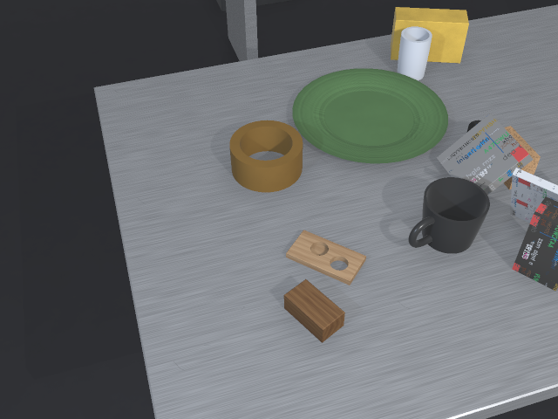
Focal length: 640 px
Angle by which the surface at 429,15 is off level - 0°
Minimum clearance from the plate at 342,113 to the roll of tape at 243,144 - 0.9 inches
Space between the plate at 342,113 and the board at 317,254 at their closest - 5.9 inches
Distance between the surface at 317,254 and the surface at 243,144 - 8.5 inches
